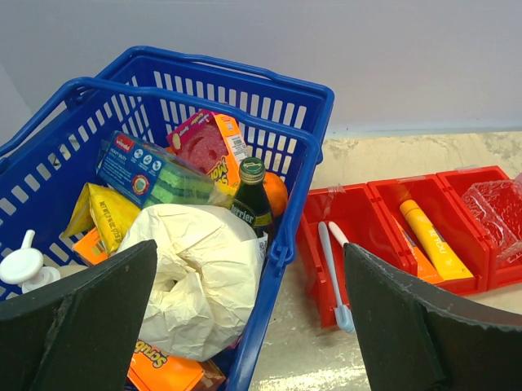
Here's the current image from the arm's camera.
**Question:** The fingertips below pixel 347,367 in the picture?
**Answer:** no

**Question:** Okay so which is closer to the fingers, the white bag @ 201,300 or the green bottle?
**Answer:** white bag

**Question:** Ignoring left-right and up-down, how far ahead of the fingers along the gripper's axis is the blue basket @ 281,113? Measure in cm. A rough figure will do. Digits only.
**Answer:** 29

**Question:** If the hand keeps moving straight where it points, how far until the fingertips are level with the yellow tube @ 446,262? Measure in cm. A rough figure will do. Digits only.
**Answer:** 14

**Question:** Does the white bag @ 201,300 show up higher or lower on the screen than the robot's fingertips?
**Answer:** lower

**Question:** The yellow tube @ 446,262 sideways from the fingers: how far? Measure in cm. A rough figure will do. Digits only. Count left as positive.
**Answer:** -26

